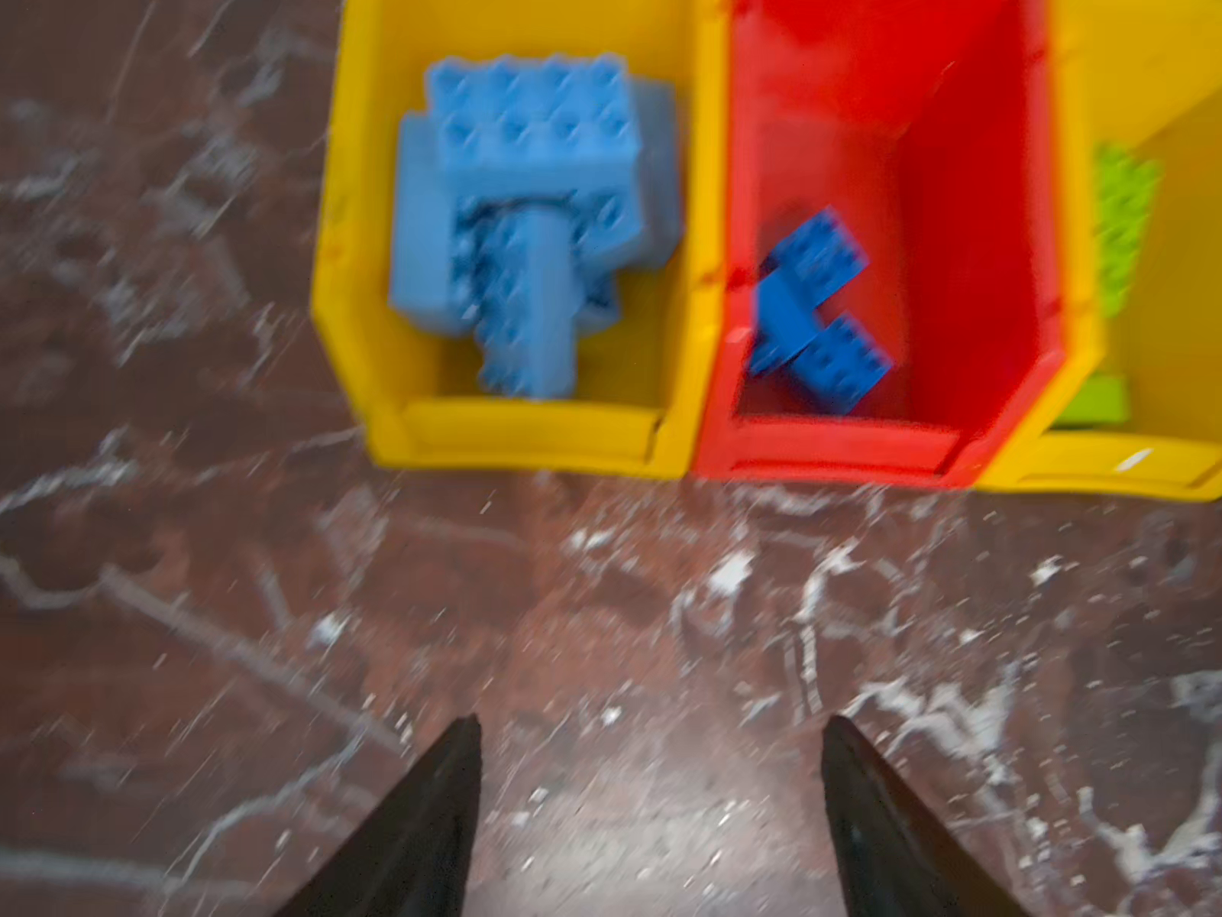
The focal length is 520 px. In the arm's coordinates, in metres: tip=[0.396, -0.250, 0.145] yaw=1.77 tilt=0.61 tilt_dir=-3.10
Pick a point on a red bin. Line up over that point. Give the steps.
Red bin: at (833, 453)
Where the gripper would land: (612, 623)
Offset right in the picture ~ 0.088 m
Offset up in the picture ~ 0.066 m
Picture right, in the arm's axes = (cos(yaw), sin(yaw)) = (cos(1.77), sin(1.77)) = (-0.198, 0.980)
Picture up, in the arm's axes = (-sin(yaw), cos(yaw)) = (-0.980, -0.198)
Move = offset right * picture right + offset up * picture up = 0.088 * (-0.198, 0.980) + 0.066 * (-0.980, -0.198) = (-0.082, 0.073) m
Target = tip + move = (0.396, -0.250) + (-0.082, 0.073) = (0.314, -0.177) m
Distance to move = sqrt((-0.082)**2 + 0.073**2) = 0.110 m
Lined up before the move (within 0.02 m)? 0.110 >= 0.02, so no
